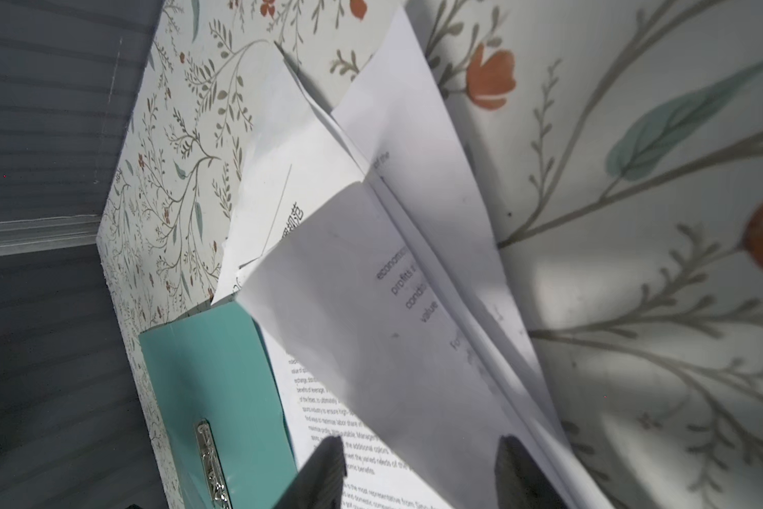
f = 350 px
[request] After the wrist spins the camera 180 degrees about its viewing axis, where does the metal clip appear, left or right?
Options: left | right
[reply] right
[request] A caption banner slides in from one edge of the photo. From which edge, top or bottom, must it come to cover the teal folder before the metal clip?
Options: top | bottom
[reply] top
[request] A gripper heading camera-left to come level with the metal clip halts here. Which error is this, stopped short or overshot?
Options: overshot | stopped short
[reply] stopped short
